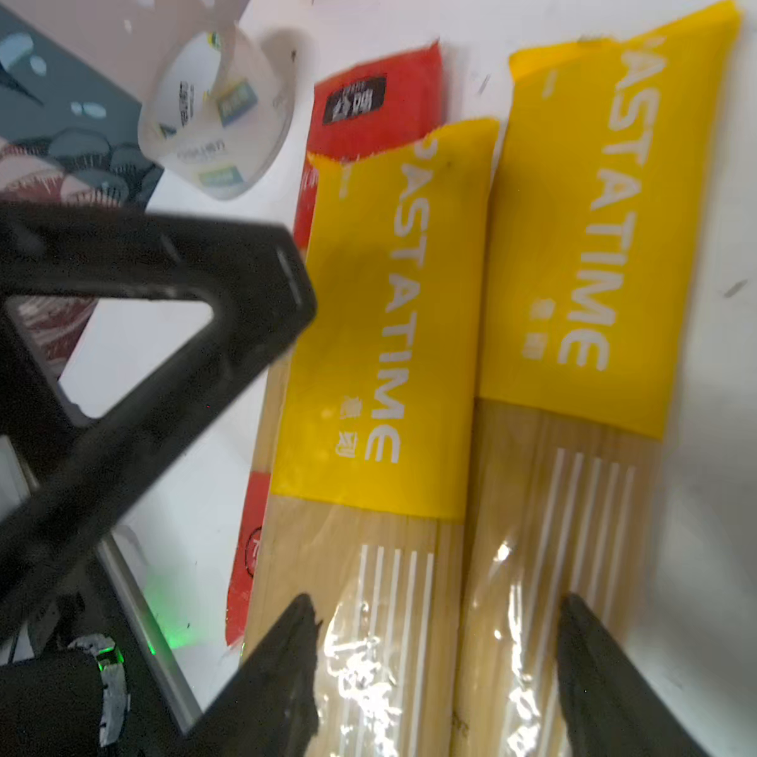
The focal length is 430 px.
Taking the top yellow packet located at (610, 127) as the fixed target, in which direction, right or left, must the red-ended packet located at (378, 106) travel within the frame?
Right
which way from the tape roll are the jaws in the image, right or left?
Right
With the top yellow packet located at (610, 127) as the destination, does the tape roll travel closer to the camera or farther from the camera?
Closer
